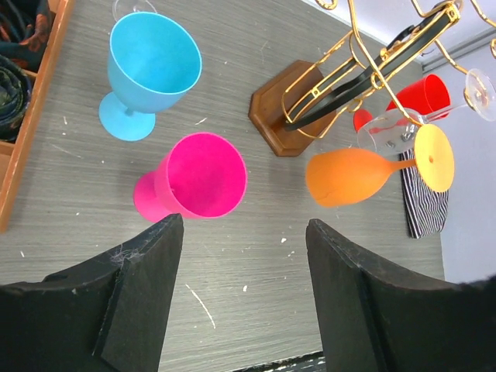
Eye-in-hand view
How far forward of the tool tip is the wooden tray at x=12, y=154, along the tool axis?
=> 13.9 cm
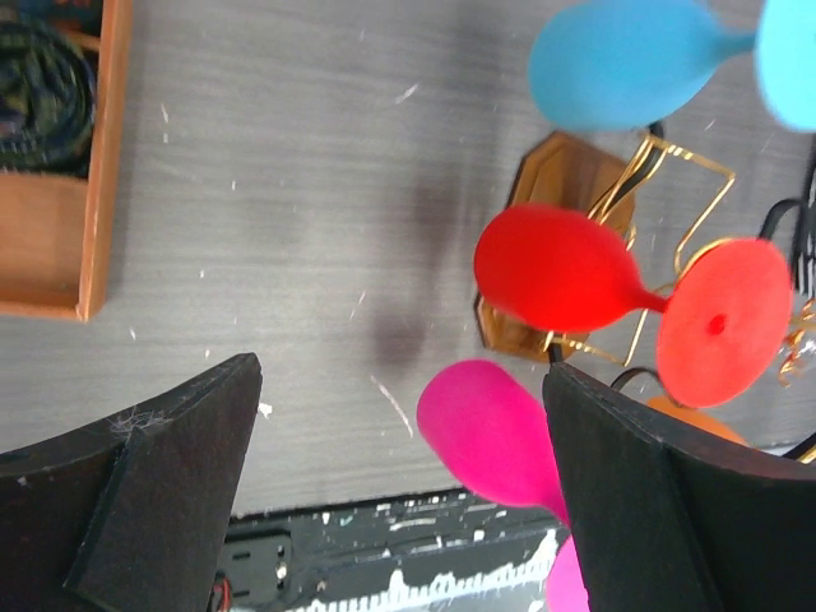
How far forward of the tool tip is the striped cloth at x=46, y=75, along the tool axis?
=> 19.9 cm
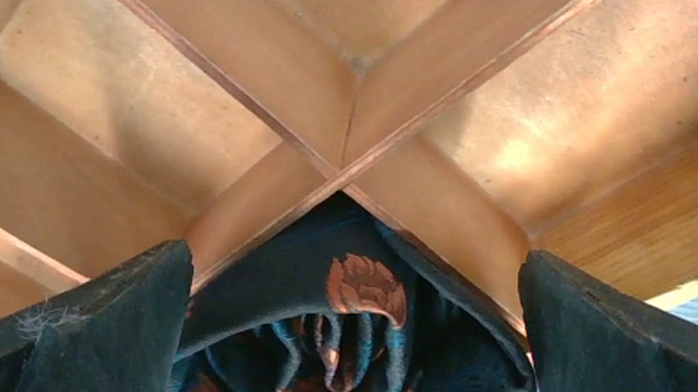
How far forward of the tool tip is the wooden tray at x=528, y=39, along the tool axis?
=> 0.9 cm
